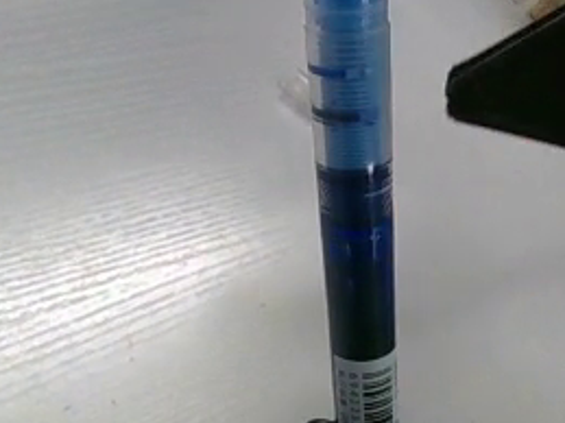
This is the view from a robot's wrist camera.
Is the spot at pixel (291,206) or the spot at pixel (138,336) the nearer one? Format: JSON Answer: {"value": "spot at pixel (138,336)"}
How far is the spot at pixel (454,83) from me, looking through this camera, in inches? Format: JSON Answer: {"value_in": 10.2}
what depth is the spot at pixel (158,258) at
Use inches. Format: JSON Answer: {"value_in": 14.9}
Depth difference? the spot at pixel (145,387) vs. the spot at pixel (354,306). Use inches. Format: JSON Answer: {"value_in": 9.5}
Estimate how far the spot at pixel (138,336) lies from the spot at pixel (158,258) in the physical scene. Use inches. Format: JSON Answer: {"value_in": 1.5}
